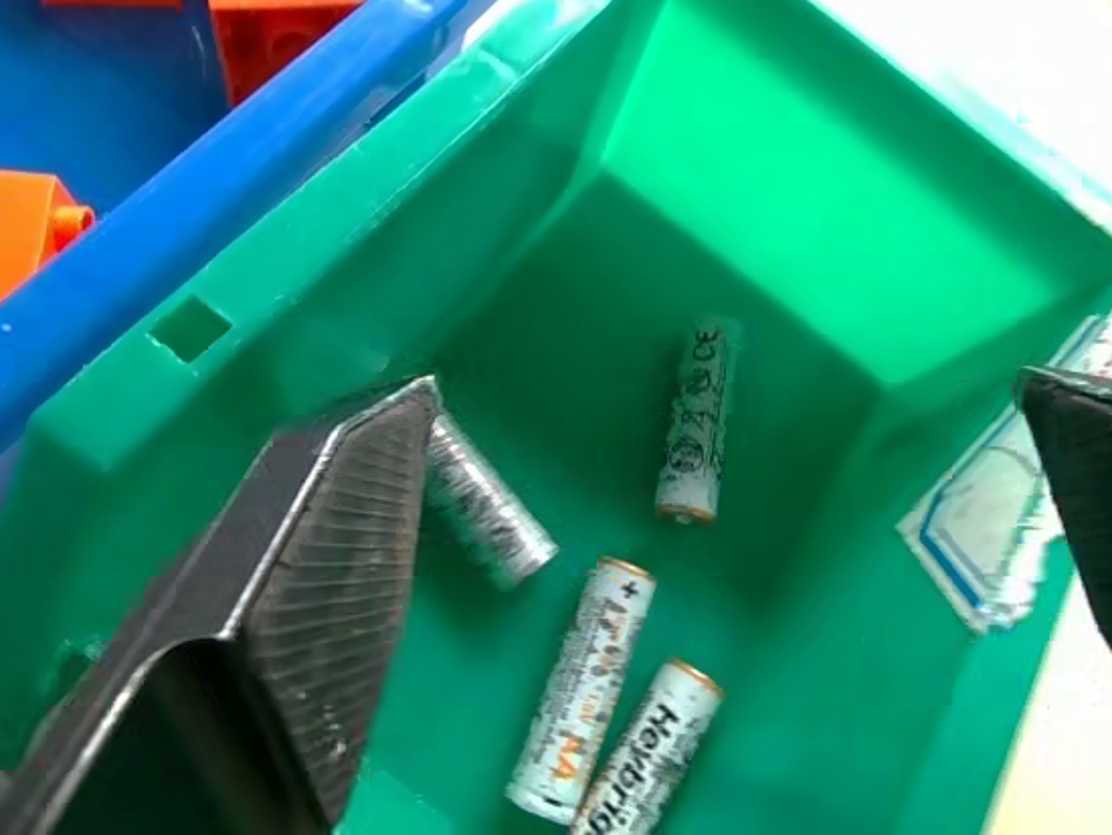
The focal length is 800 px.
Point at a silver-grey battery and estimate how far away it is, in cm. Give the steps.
Location: (488, 516)
Opposite edges: (450, 524), (503, 480)
Apparent size = √((503 - 450)² + (524 - 480)²) = 69 px
Actual size ≈ 1.5 cm
Depth = focal length · actual size / apparent size = 800 · 1.5 / 69 = 17.4 cm
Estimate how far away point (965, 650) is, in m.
0.119
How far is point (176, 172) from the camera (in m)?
0.119
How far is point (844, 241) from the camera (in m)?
0.195
